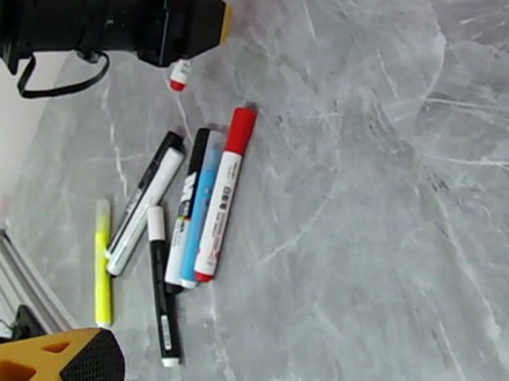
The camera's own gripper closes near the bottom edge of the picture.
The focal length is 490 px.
State the lateral offset of the pen seen at (164,304) with respect to the gripper tips.
Roughly 13.5 centimeters left.
State the lateral offset of the red cap seen at (245,116) with respect to the gripper tips.
Roughly 6.5 centimeters left.
State the lateral offset of the yellow highlighter with respect to the gripper tips.
Roughly 23.1 centimeters left.
how far is the red cap seen at (245,116) in front of gripper along the direction its pointing
Around 29.9 centimeters forward.
